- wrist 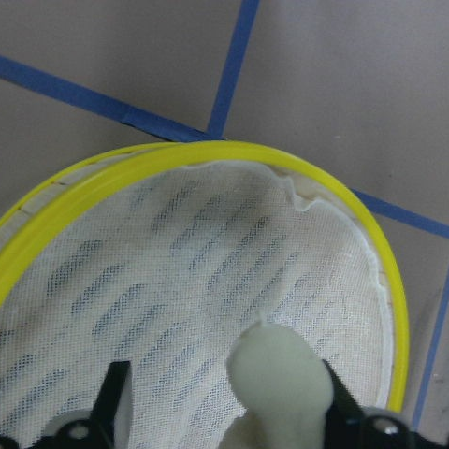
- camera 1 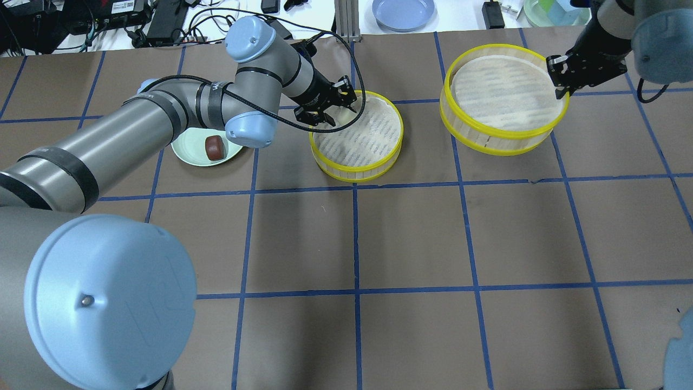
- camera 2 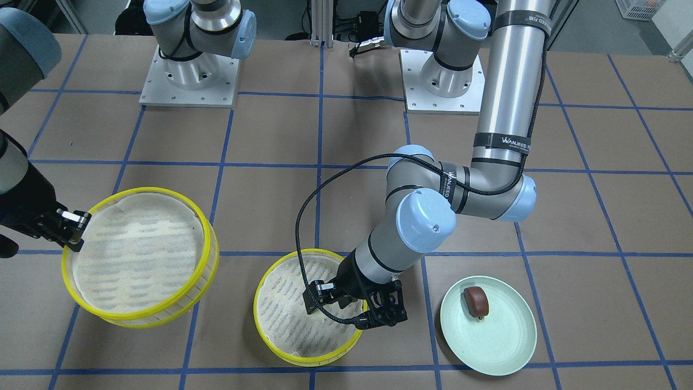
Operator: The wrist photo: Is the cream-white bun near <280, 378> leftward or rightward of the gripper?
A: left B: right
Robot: B
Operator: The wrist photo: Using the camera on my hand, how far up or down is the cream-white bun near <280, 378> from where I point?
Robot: up 1.0 centimeters
